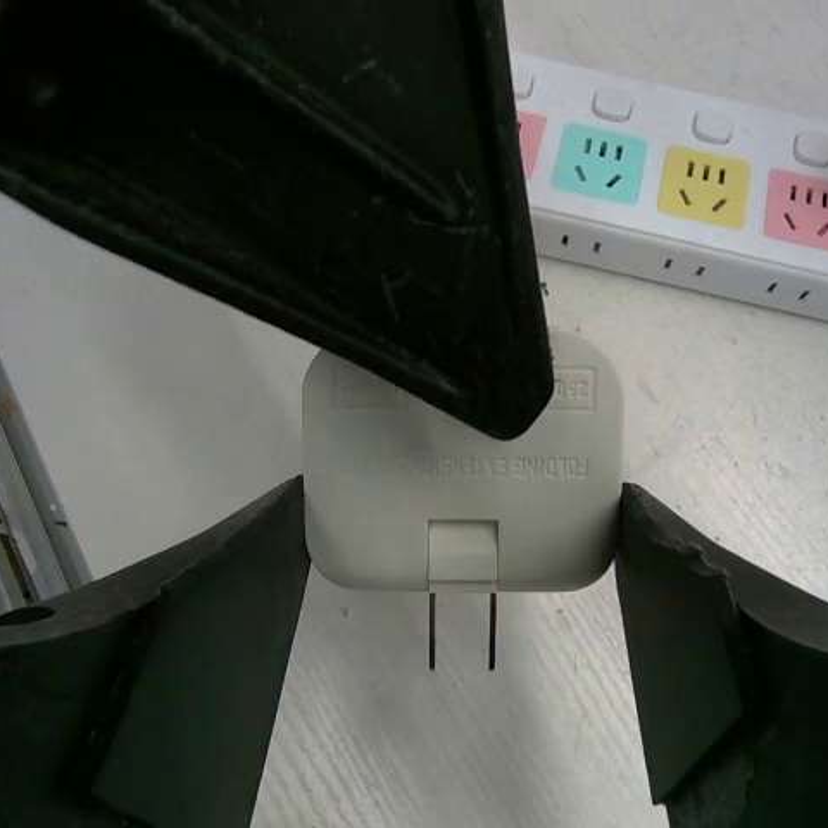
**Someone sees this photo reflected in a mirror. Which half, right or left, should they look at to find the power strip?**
left

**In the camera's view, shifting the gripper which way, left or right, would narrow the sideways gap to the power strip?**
right

